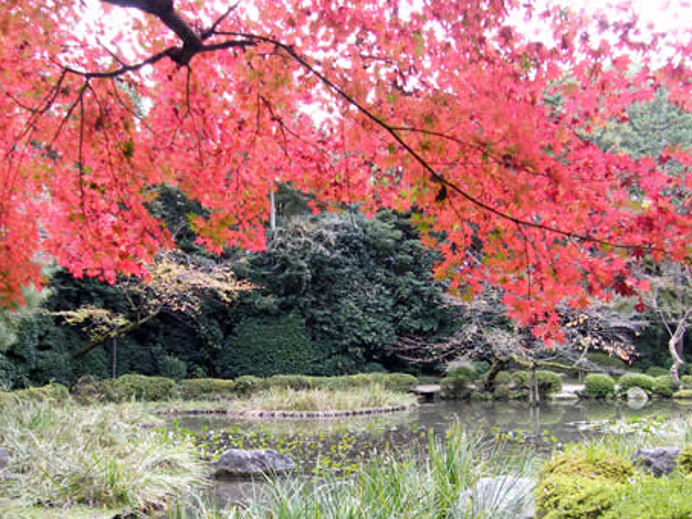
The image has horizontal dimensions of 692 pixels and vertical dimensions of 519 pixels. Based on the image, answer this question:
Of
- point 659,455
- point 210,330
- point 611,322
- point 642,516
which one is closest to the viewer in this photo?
point 642,516

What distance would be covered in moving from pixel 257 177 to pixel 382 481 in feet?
6.99

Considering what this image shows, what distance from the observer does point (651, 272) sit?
724 inches

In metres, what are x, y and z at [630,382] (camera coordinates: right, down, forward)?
(6.74, 2.95, 14.39)

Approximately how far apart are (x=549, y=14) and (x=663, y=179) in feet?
2.81

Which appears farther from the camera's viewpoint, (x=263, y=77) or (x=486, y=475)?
(x=486, y=475)

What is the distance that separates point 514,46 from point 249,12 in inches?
61.9

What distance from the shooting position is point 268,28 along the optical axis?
3.41 meters

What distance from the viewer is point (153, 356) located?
1458 cm

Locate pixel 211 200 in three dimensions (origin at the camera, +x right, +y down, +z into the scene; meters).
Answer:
(-0.87, -0.38, 3.75)

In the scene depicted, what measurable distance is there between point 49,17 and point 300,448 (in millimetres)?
6121

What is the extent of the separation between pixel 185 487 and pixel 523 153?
4.49m

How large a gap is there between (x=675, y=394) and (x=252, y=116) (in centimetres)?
1440

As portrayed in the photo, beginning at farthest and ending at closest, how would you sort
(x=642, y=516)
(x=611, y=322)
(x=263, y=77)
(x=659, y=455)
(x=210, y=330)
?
(x=210, y=330)
(x=611, y=322)
(x=659, y=455)
(x=263, y=77)
(x=642, y=516)

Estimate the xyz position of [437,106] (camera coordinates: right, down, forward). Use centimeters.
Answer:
(39, -67, 264)

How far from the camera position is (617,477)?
3.85 m

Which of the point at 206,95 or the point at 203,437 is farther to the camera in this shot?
the point at 203,437

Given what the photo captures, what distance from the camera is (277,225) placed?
17.3m

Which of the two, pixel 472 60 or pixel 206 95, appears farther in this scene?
pixel 206 95

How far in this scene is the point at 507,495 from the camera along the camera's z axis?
3.90 metres

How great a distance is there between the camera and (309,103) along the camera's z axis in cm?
369

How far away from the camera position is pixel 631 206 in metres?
2.50

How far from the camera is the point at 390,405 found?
1269cm
